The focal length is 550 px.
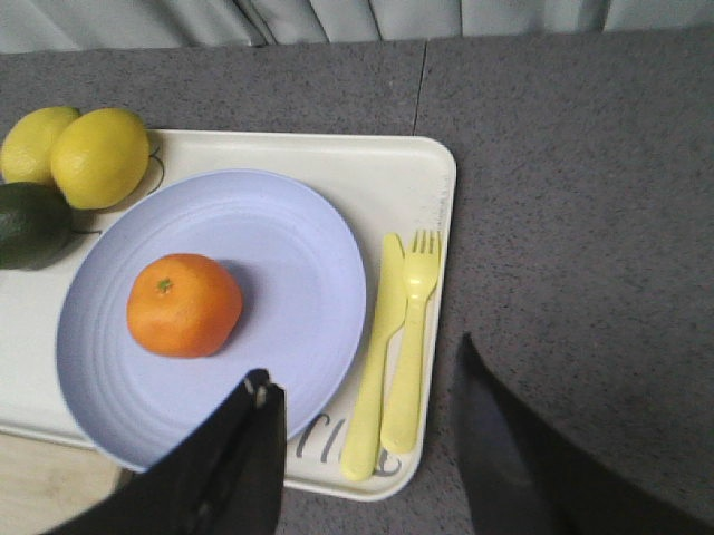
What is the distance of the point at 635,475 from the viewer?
312mm

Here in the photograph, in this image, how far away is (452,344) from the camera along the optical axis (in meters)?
0.362

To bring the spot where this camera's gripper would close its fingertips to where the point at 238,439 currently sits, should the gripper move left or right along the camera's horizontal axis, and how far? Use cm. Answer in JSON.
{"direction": "left", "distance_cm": 2.1}

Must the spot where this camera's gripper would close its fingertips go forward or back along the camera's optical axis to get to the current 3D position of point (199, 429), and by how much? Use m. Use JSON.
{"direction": "back", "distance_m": 0.029}

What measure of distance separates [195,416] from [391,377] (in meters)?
0.136

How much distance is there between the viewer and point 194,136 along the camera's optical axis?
1.539ft

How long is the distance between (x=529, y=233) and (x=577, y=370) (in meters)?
0.097

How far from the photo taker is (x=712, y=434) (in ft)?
1.028

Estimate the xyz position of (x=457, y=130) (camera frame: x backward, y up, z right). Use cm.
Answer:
(-42.8, 9.6, 8.1)

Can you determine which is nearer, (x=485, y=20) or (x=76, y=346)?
(x=76, y=346)

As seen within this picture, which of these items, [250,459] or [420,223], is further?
[420,223]

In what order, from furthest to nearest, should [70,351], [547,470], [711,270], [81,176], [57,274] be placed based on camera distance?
1. [57,274]
2. [81,176]
3. [70,351]
4. [711,270]
5. [547,470]

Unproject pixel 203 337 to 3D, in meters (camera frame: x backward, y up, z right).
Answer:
(-0.345, -0.052, -0.094)

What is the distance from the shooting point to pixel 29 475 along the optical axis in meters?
0.369

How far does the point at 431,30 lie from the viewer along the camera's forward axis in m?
0.475

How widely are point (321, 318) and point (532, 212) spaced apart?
6.55 inches

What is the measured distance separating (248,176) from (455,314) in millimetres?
191

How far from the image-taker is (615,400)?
0.330 meters

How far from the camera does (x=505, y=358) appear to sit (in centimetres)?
35.2

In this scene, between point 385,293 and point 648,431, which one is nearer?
point 648,431

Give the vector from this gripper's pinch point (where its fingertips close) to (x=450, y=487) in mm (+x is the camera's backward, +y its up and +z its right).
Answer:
(-210, -106, 54)

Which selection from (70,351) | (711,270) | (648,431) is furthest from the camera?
(70,351)

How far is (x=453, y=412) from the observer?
11.1 centimetres

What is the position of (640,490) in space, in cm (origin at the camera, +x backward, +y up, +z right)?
(-6.9, -2.9, 3.6)

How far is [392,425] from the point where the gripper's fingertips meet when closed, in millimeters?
237

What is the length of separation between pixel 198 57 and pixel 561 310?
390mm
